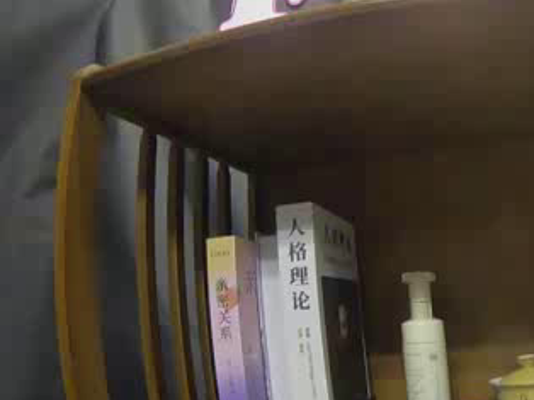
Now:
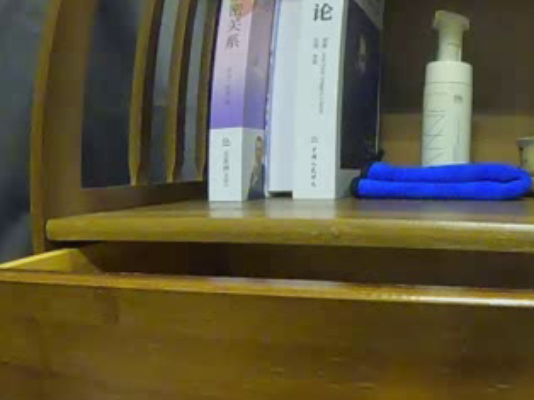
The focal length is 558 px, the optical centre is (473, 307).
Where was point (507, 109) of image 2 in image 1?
[481, 342]
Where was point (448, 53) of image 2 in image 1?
[419, 311]
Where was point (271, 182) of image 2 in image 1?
out of view
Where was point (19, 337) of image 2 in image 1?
out of view
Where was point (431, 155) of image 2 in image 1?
out of view
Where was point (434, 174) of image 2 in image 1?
out of view
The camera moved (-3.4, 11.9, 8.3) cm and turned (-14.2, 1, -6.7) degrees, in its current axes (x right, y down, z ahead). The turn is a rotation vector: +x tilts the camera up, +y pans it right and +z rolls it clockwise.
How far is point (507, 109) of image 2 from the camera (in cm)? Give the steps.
Same point in image 1: (481, 342)
Lens distortion: too large to triangulate
Depth by eye ≈ 55.5 cm
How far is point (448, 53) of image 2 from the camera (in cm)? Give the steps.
Same point in image 1: (419, 311)
Lens distortion: too large to triangulate
Depth by eye ≈ 45.7 cm
